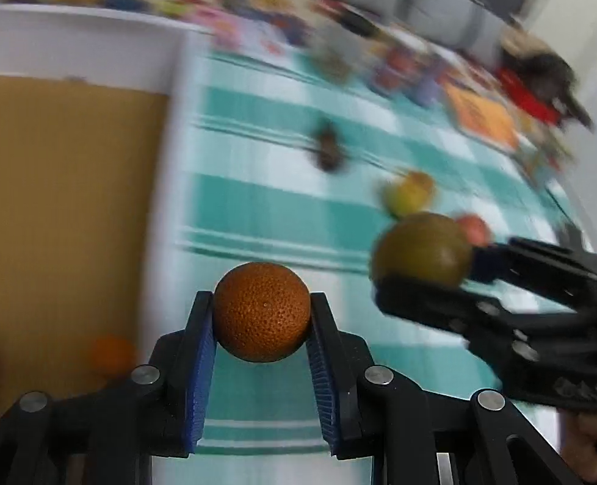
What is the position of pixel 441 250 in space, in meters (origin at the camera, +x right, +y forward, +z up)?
(0.066, 0.165, -0.005)

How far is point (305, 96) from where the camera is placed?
1.836 ft

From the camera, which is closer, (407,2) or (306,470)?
(306,470)

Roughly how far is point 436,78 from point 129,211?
61.0 centimetres

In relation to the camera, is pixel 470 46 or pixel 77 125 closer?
pixel 77 125

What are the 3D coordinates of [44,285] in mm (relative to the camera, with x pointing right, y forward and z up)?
(-206, 258, -41)

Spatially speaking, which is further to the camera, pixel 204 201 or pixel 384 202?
pixel 384 202

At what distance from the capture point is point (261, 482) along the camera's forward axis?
249 mm

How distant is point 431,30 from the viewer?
4.335 ft

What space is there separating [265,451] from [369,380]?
0.228m

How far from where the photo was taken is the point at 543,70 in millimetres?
1255

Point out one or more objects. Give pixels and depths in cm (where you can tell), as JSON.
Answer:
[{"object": "teal cloth", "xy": [264, 169], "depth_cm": 43.4}, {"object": "cardboard floor", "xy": [19, 200], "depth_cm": 28.4}, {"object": "white box", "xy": [166, 145]}]

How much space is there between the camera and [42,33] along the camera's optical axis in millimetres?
329

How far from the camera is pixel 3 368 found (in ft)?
0.683

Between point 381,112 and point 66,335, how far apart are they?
1.905 feet

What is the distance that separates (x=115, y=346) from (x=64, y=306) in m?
0.064

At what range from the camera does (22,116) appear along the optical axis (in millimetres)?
332

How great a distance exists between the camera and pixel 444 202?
538 mm
